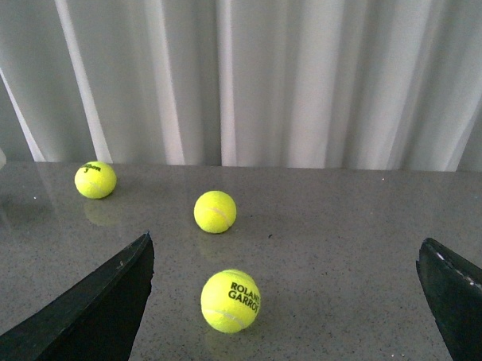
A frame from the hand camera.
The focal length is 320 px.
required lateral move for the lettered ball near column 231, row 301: left
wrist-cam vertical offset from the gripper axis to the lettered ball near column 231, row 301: down: 0.218 meters
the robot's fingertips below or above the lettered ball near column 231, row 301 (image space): above
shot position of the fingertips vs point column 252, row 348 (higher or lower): higher
